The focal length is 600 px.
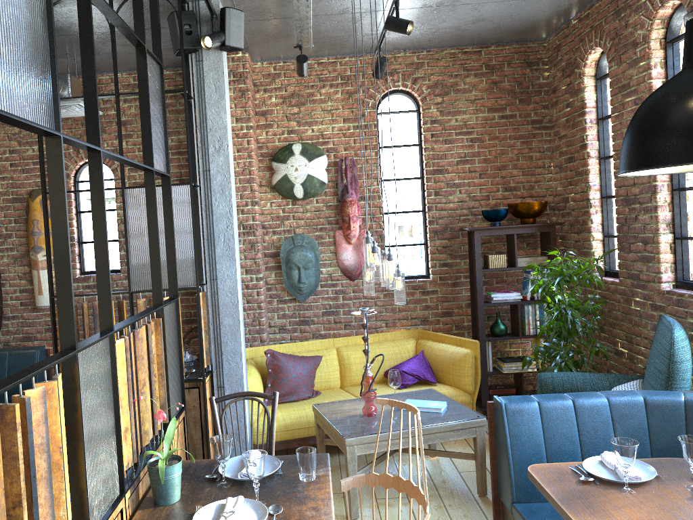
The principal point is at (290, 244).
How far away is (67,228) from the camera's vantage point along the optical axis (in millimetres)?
1815

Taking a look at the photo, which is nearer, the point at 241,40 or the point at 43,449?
the point at 43,449

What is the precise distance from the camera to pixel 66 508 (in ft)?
5.66

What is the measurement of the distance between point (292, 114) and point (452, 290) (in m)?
2.20

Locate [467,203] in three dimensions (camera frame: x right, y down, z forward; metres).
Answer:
(1.63, -0.38, 5.47)

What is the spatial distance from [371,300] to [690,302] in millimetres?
2571

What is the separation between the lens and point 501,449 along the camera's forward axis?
301 centimetres

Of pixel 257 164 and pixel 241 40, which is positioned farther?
pixel 257 164

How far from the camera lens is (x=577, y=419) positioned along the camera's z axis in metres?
2.94

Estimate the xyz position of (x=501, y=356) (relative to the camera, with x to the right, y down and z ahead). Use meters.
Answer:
(1.96, 1.03, 5.49)

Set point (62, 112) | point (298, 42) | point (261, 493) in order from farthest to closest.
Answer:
1. point (62, 112)
2. point (298, 42)
3. point (261, 493)

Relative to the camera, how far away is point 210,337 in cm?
406

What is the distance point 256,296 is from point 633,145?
373 cm

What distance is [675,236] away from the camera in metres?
3.82

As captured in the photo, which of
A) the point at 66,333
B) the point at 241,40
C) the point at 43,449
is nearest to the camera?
the point at 43,449

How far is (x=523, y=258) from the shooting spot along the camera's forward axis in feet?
17.0

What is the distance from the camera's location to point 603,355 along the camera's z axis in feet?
15.3

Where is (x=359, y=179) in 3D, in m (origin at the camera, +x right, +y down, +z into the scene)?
(0.64, -0.60, 5.50)

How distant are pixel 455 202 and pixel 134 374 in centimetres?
383

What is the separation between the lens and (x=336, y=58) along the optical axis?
547 cm

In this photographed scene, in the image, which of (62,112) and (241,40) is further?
(62,112)

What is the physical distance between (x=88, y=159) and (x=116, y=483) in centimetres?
117

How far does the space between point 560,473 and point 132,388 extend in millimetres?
1816
